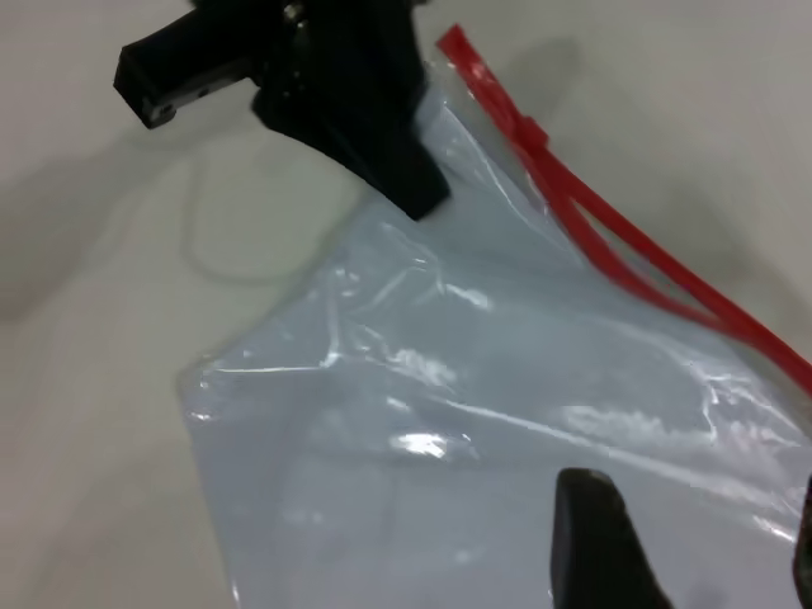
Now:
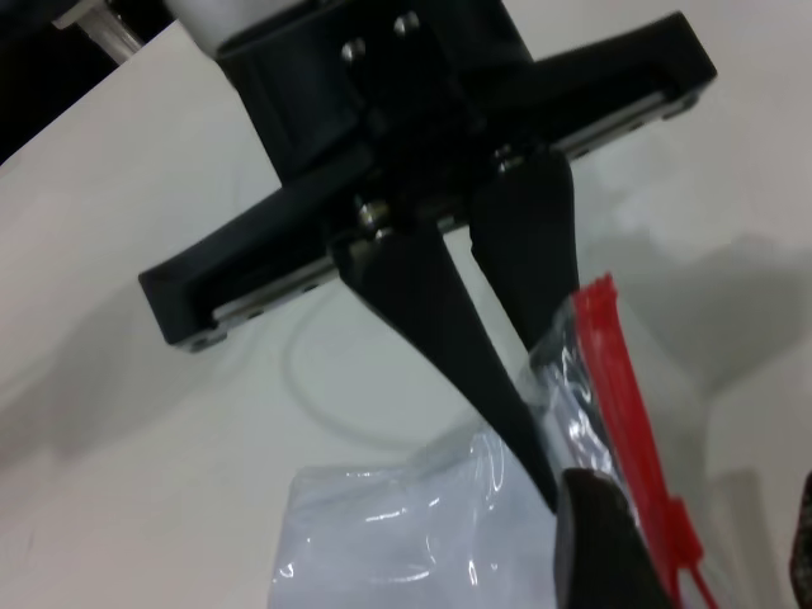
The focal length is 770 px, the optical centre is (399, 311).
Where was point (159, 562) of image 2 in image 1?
[69, 486]
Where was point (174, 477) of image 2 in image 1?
[77, 412]
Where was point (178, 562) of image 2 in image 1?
[88, 484]
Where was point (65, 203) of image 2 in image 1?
out of view
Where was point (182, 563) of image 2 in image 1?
[91, 485]
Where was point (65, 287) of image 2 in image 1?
out of view
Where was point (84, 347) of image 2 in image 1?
out of view
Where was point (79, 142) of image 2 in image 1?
out of view
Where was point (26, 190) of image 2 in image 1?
out of view
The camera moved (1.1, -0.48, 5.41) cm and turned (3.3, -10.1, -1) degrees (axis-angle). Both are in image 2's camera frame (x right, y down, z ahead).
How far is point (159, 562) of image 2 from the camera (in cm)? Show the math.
Match in image 1: (69, 486)
Lens distortion: small
Without the rotation = (69, 486) rotated by (-3.3, 10.1, 1) degrees = (213, 518)
Parallax in x = 213 - 159 = 54 px
Pixels from centre = 213 - 399 = -186 px
Depth = (focal length · move right - pixels from centre · move ahead) / parallax = (770 · 1.1 - (-186) · 5.41) / 54 = (847 - (-1006.26)) / 54 = 1853.26 / 54 = 34.3 cm
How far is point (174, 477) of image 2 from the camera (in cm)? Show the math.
Match in image 1: (77, 412)
Lens distortion: small
Without the rotation = (77, 412) rotated by (-3.3, 10.1, 1) degrees = (223, 446)
Parallax in x = 223 - 174 = 49 px
Pixels from centre = 223 - 399 = -176 px
Depth = (focal length · move right - pixels from centre · move ahead) / parallax = (770 · 1.1 - (-176) · 5.41) / 49 = (847 - (-952.16)) / 49 = 1799.16 / 49 = 36.7 cm
